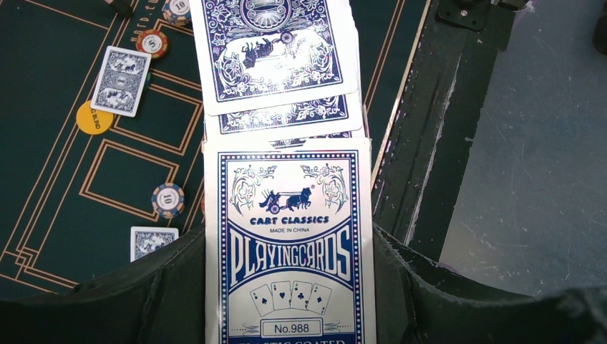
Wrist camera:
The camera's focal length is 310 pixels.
Query: Say the depth of the surface at x=212, y=240. [millimeters]
Result: 115 millimetres
Query: What is the depth value of the surface at x=153, y=59? [millimeters]
Result: 419 millimetres
Query: Straight-line distance, the surface at x=212, y=240 to the surface at x=166, y=267? [millimeters]
Result: 31 millimetres
